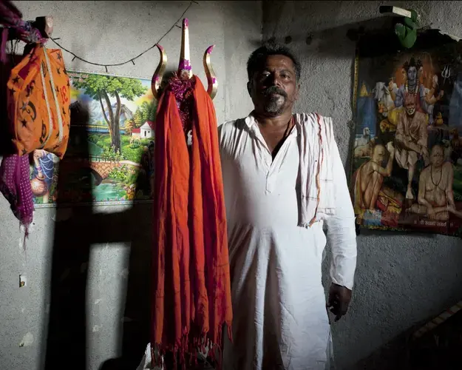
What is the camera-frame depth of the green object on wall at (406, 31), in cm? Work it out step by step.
Edges: (409, 10), (407, 49)
Real size parallel to the image plane ≈ 16.9 cm
Size in the image = √((409 - 407)² + (49 - 10)²) = 39 px
Focal length ≈ 400 px
Depth = focal length × real size / size in the image = 400 × 16.9 / 39 = 173.3 cm
